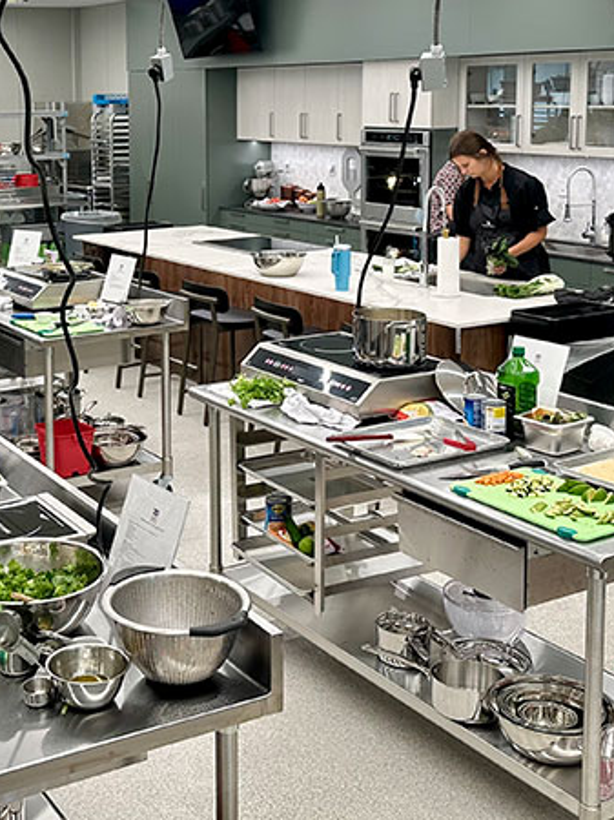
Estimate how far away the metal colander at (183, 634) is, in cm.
218.0
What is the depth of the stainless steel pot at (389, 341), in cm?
381.8
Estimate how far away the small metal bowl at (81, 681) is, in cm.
209.6
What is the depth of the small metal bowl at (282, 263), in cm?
677.7
